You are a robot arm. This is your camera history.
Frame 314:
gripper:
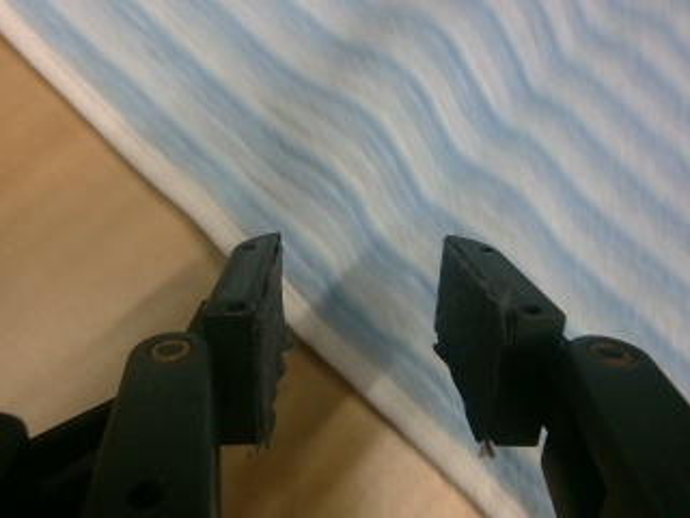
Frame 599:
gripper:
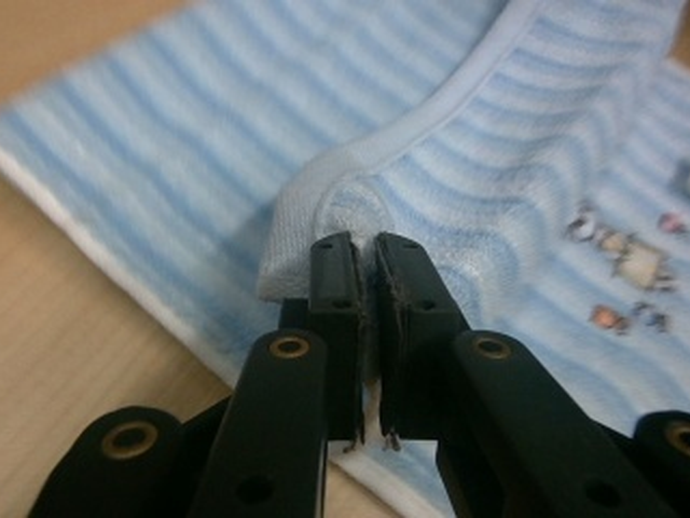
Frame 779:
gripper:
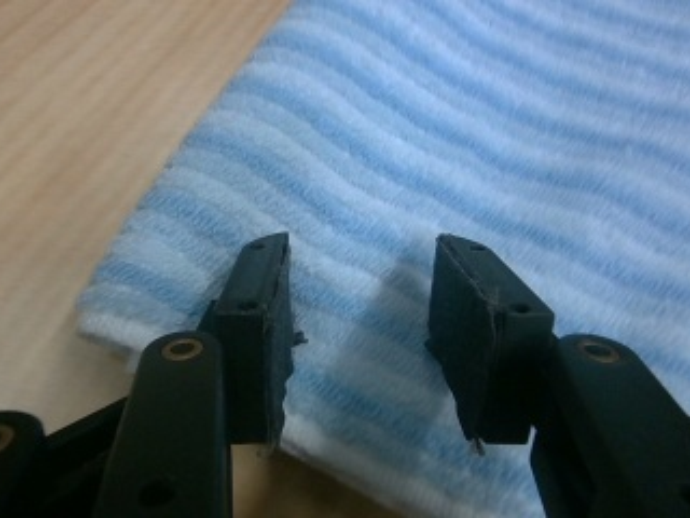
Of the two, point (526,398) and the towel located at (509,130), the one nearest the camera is point (526,398).
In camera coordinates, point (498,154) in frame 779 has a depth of 14 centimeters.
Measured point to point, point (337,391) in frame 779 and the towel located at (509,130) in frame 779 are 10 centimeters apart.
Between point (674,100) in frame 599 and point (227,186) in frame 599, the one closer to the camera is point (227,186) in frame 599.
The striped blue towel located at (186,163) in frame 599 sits 17 centimeters from the camera.
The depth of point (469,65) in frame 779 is 16 centimeters.
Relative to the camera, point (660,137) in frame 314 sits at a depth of 16 centimeters.
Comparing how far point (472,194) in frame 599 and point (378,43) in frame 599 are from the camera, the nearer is point (472,194) in frame 599.
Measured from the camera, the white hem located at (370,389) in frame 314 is 12 centimeters away.
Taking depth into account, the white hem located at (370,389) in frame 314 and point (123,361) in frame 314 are 6 centimeters apart.
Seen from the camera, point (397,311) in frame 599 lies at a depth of 8 centimeters.
